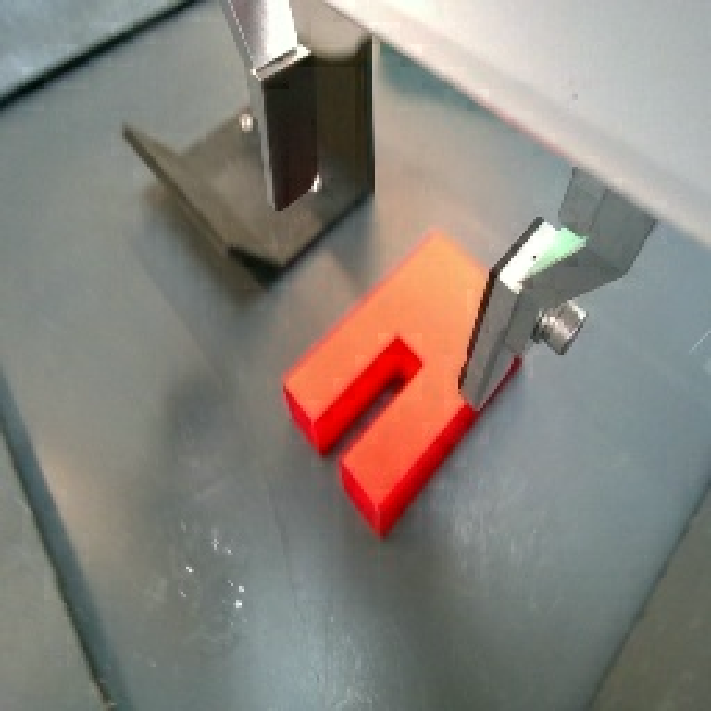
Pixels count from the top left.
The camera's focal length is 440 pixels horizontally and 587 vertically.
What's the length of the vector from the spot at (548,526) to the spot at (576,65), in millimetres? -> 154
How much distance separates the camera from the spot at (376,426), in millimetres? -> 180
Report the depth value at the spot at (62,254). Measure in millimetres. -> 277
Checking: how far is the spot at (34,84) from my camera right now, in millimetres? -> 371
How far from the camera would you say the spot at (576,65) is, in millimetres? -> 61
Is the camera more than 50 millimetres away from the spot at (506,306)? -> yep
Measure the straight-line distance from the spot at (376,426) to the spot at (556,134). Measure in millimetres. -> 124
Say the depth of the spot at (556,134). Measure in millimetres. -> 66
